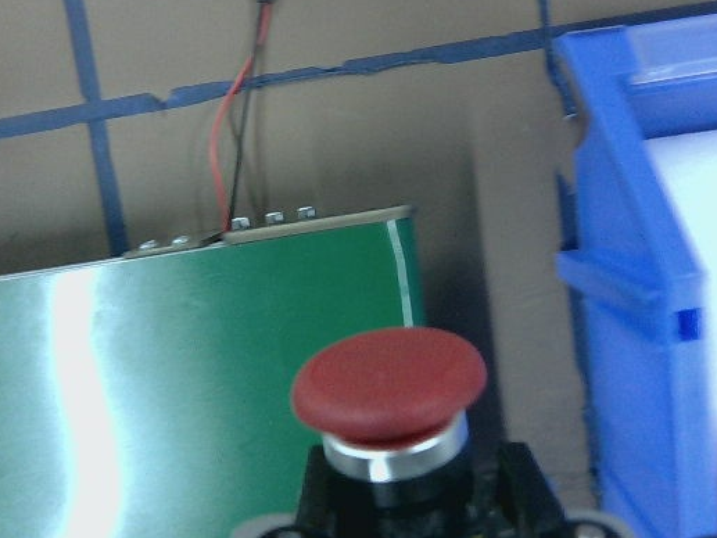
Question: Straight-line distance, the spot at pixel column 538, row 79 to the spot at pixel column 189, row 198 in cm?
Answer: 19.3 centimeters

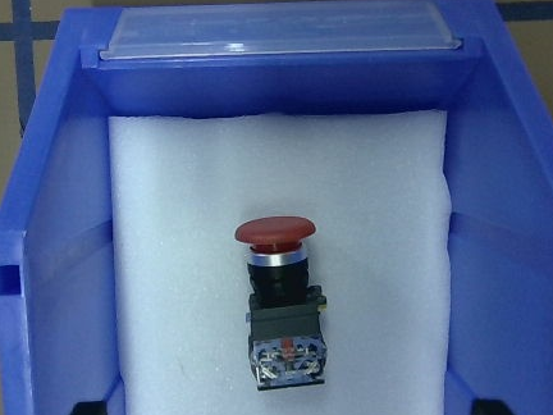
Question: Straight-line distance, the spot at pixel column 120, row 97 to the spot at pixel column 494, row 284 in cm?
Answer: 19.1 centimeters

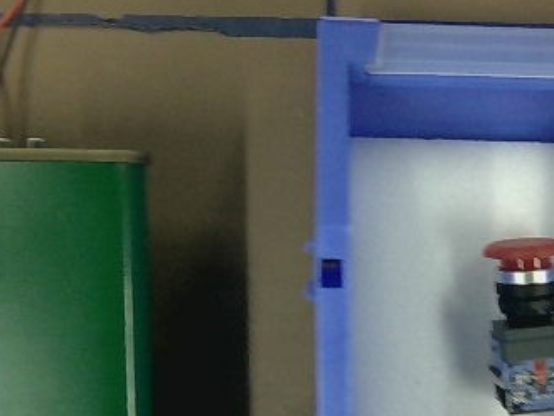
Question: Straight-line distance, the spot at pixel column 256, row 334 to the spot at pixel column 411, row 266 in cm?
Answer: 9.1 centimeters

